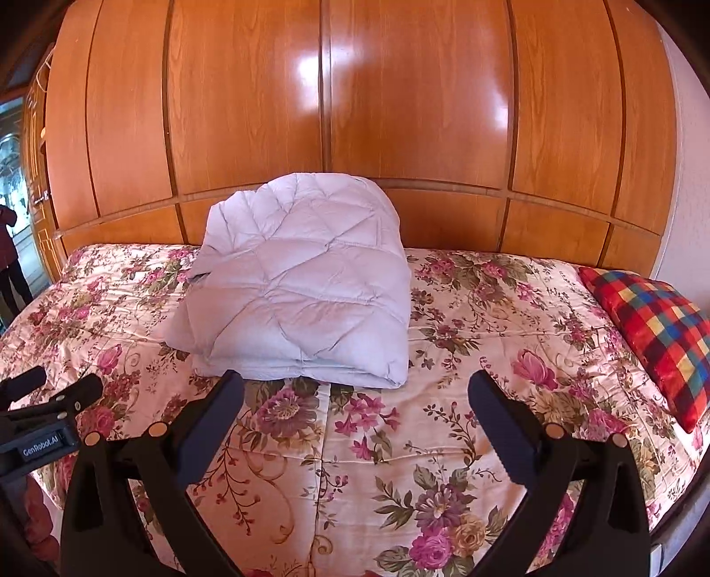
Of the surface at (249, 293) and the glossy wooden panel wall at pixel (355, 111), is the latter farther from the camera? (Use not visible if it's out of view.)
Yes.
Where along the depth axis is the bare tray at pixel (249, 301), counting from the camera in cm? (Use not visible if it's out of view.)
not visible
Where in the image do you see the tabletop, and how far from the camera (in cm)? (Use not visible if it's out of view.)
not visible
